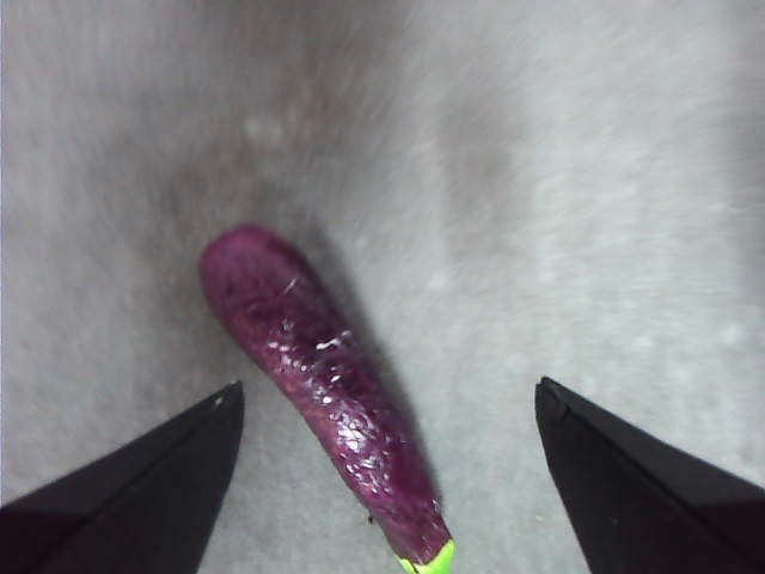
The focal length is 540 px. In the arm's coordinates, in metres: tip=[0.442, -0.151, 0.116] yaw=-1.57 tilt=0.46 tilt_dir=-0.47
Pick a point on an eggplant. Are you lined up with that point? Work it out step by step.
Eggplant: at (318, 377)
Where the gripper would land: (353, 372)
Error right in the picture ≈ -0.012 m
Error up in the picture ≈ -0.001 m
Picture right, in the arm's axes = (cos(yaw), sin(yaw)) = (cos(-1.57), sin(-1.57)) = (0.001, -1.000)
Picture up, in the arm's axes = (-sin(yaw), cos(yaw)) = (1.000, 0.001)
Move = error right × picture right + error up × picture up = -0.012 × (0.001, -1.000) + (-0.001) × (1.000, 0.001) = (-0.001, 0.012) m
Target = tip + move = (0.442, -0.151) + (-0.001, 0.012) = (0.441, -0.139) m
Length of the move = √((-0.001)² + 0.012²) = 0.012 m
Lined up (within 0.02 m)? 0.012 < 0.02, so yes
